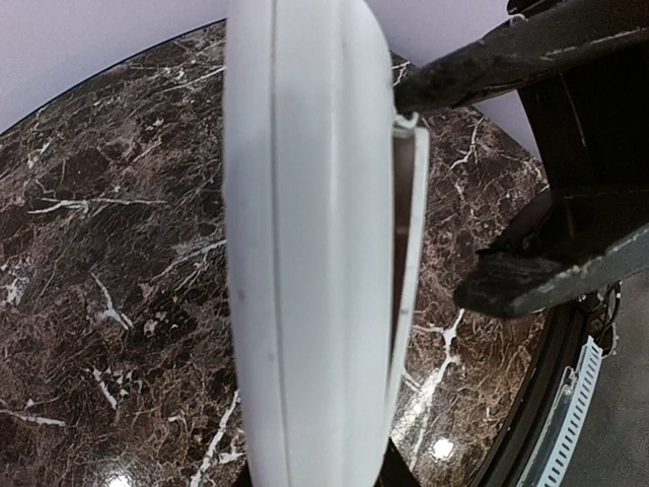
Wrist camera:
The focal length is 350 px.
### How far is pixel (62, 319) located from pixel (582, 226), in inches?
14 inches

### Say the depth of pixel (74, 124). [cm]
36 centimetres

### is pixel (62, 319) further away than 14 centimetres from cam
Yes

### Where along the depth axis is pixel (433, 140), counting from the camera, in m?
0.48 metres

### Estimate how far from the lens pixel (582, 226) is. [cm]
8 centimetres

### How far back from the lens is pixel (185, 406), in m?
0.25 metres

